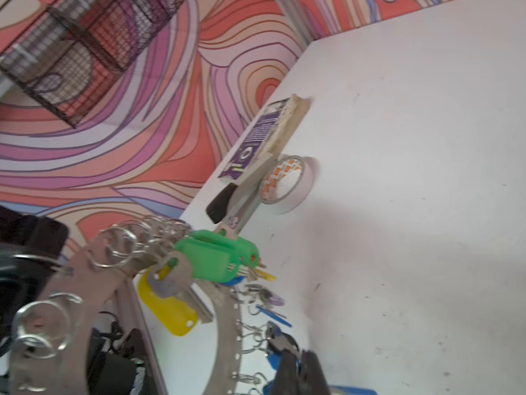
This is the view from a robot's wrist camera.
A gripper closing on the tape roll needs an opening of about 0.09 m.
